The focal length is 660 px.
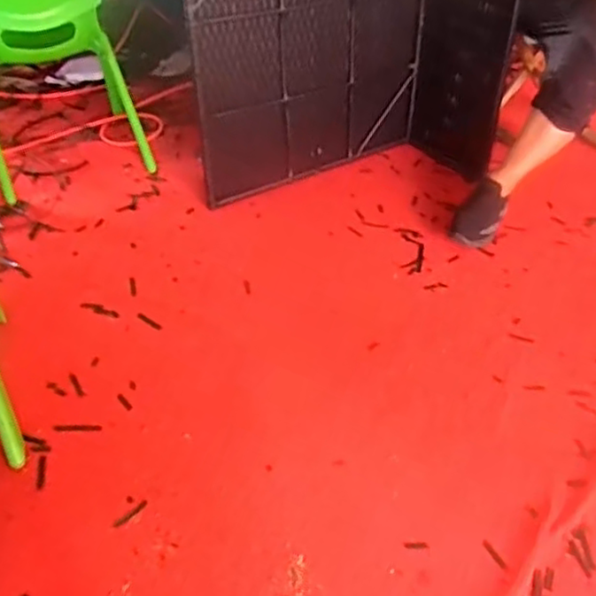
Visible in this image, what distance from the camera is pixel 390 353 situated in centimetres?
117.5

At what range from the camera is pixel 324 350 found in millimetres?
1178

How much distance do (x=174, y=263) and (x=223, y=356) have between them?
0.302 metres

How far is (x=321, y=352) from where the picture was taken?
3.861 ft

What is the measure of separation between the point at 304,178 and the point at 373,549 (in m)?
1.003

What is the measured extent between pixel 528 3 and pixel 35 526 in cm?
144.8

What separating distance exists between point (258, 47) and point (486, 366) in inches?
32.20

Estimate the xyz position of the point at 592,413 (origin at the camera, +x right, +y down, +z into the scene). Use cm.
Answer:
(48.6, 19.0, 106.0)

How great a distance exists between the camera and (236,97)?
4.736ft

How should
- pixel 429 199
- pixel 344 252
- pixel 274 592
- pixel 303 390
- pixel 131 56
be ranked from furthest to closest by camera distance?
pixel 131 56 → pixel 429 199 → pixel 344 252 → pixel 303 390 → pixel 274 592

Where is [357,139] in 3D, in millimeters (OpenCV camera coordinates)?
(154, -408, 1689)

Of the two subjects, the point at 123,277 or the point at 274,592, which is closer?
the point at 274,592

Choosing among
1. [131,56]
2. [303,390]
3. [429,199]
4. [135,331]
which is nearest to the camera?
[303,390]

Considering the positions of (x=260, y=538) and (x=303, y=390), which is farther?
(x=303, y=390)

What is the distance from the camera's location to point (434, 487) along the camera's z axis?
0.961 meters

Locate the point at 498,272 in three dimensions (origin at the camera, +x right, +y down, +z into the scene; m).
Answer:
(0.417, -0.053, 1.347)

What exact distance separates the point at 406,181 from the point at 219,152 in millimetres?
491

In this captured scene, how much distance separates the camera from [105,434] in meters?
1.060

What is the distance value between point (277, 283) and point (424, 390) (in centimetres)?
39.1

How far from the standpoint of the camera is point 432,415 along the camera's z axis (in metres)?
1.065

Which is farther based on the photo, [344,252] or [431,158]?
[431,158]

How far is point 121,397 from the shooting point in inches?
44.03

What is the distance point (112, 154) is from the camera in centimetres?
175.0
